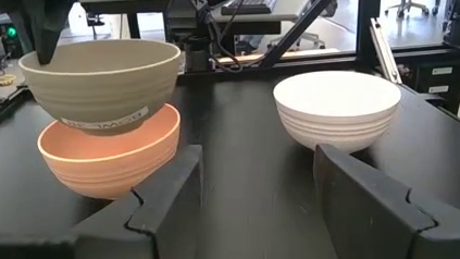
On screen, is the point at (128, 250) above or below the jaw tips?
In the photo, the point at (128, 250) is below the jaw tips.

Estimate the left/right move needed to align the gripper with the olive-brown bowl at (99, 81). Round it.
11 cm to the left, roughly.

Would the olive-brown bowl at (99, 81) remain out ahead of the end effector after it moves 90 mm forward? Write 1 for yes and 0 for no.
1

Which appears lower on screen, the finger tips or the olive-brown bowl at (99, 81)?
In the picture, the finger tips appear lower than the olive-brown bowl at (99, 81).

